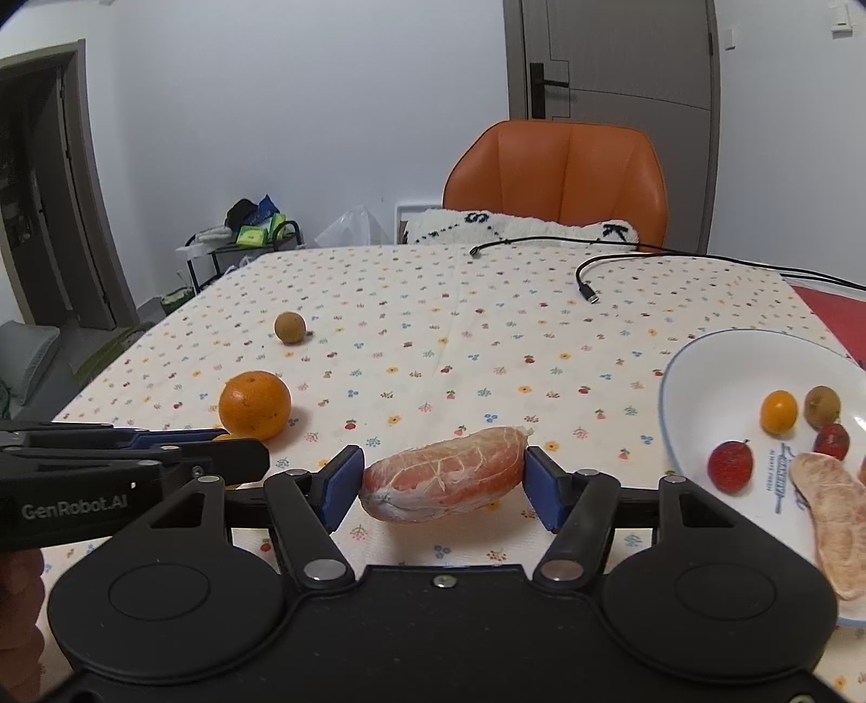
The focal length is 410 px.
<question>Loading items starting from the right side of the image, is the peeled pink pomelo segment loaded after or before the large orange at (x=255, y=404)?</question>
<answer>before</answer>
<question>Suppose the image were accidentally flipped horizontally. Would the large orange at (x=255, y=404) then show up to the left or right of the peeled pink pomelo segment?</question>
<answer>right</answer>
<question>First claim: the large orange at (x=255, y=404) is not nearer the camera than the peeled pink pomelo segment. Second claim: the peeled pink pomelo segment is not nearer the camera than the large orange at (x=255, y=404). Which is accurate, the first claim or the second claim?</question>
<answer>the first claim</answer>
